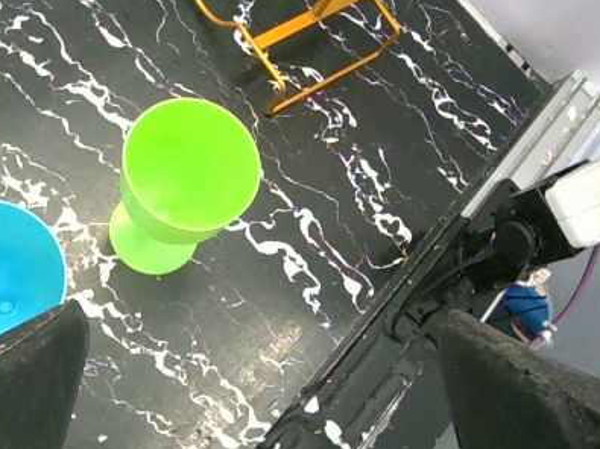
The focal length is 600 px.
Say which is nearer to the lens: pixel (529, 331) or pixel (222, 182).
Answer:
Pixel (222, 182)
Say which is nearer to the lens: pixel (371, 360) or pixel (385, 61).
Answer:
Pixel (371, 360)
Say which is nearer to the lens: pixel (476, 88) or pixel (76, 367).
Answer:
Pixel (76, 367)
Tell me the distance from the viewpoint to pixel (31, 44). (Unit: centimeters)
Answer:
49.7 centimeters
Calculate the distance from pixel (529, 331) to pixel (371, 360). (Unit: centimeters)
Answer:
18.3 centimeters
What's the straight distance from pixel (385, 61) over to pixel (76, 367), in centimeters?
Answer:
55.4 centimeters
